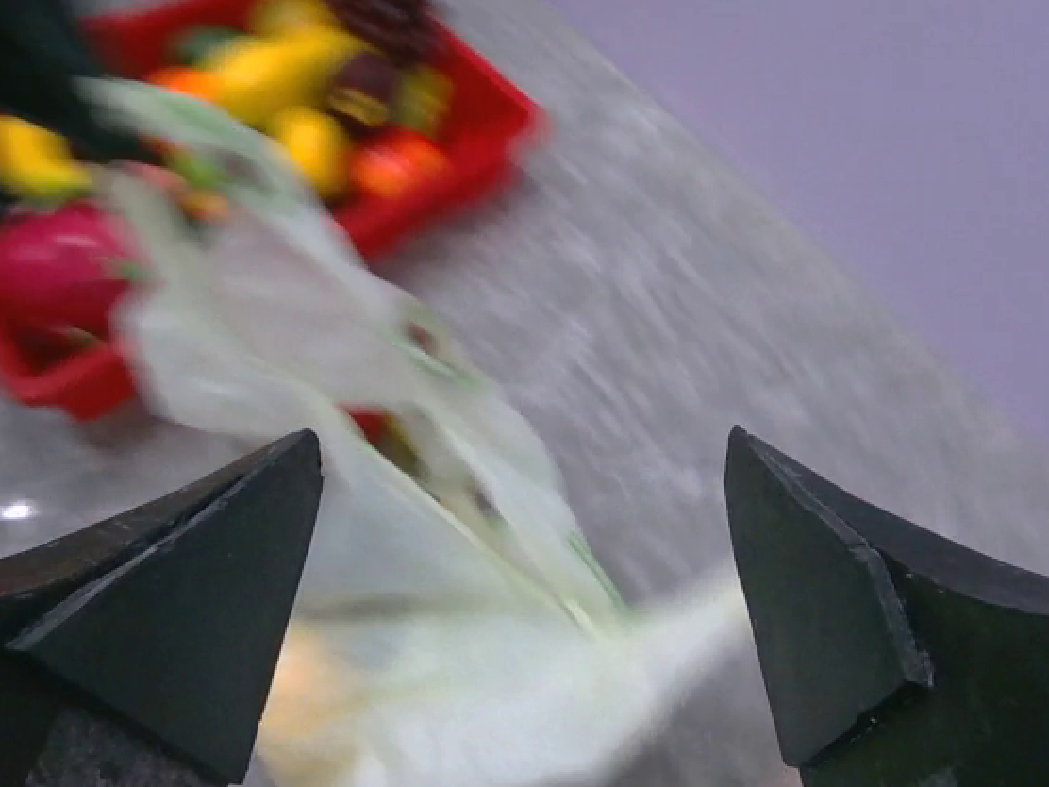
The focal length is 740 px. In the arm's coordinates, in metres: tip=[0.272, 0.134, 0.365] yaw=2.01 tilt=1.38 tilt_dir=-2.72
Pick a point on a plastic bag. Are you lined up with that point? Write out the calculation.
Plastic bag: at (468, 665)
Going straight down, the gripper lands at: (475, 643)
Error right in the image: about -0.002 m
Error up in the image: about -0.010 m
Image right, in the arm's axes = (cos(yaw), sin(yaw)) = (cos(2.01), sin(2.01)) = (-0.425, 0.905)
Image up, in the arm's axes = (-sin(yaw), cos(yaw)) = (-0.905, -0.425)
Move = error right * image right + error up * image up = -0.002 * (-0.425, 0.905) + (-0.010) * (-0.905, -0.425) = (0.010, 0.002) m
Goal = tip + move = (0.272, 0.134) + (0.010, 0.002) = (0.282, 0.136) m
Length of the move = sqrt(0.010^2 + 0.002^2) = 0.010 m
Lined up (within 0.02 m)? 0.010 < 0.02, so yes
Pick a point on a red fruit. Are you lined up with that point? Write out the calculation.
Red fruit: at (53, 272)
Going straight down, the gripper lands at: (475, 643)
Error right in the image: about -0.275 m
Error up in the image: about 0.212 m
Image right, in the arm's axes = (cos(yaw), sin(yaw)) = (cos(2.01), sin(2.01)) = (-0.425, 0.905)
Image up, in the arm's axes = (-sin(yaw), cos(yaw)) = (-0.905, -0.425)
Move = error right * image right + error up * image up = -0.275 * (-0.425, 0.905) + 0.212 * (-0.905, -0.425) = (-0.075, -0.339) m
Goal = tip + move = (0.272, 0.134) + (-0.075, -0.339) = (0.197, -0.205) m
Length of the move = sqrt((-0.075)^2 + (-0.339)^2) = 0.347 m
Lined up (within 0.02 m)? 0.347 >= 0.02, so no
